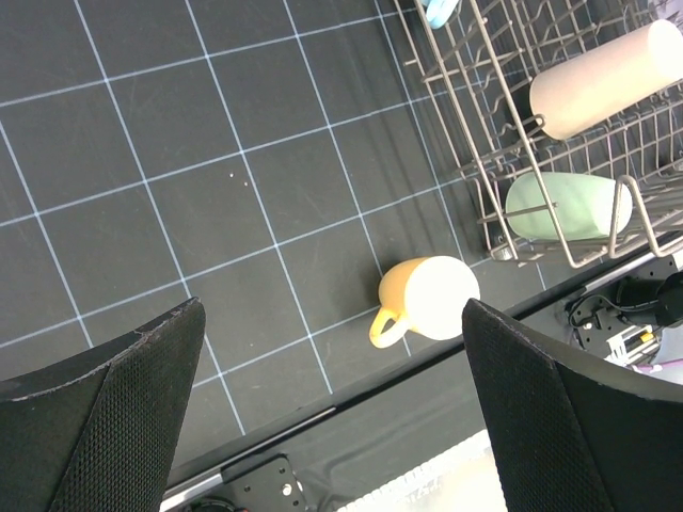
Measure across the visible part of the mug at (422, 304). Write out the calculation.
Actual size ≈ 7.6 cm
Opposite edges: (417, 258), (427, 336)
Size in pixels = √((427 − 417)² + (336 − 258)²) = 79 px
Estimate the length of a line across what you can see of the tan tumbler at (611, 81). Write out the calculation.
Actual size ≈ 6.9 cm
Opposite edges: (595, 49), (625, 108)
Size in pixels = √((625 − 595)² + (108 − 49)²) = 66 px
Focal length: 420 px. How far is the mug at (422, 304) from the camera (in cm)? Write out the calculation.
Depth = focal length × actual size / size in pixels = 420 × 7.6 / 79 = 40.4 cm
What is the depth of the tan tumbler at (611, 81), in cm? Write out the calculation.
Depth = focal length × actual size / size in pixels = 420 × 6.9 / 66 = 43.9 cm
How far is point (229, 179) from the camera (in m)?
0.453
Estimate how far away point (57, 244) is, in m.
0.407
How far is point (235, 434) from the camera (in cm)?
45.0
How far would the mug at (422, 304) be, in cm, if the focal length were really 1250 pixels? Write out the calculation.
Depth = focal length × actual size / size in pixels = 1250 × 7.6 / 79 = 120.3 cm
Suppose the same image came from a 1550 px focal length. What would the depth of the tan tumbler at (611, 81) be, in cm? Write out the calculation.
Depth = focal length × actual size / size in pixels = 1550 × 6.9 / 66 = 162.0 cm
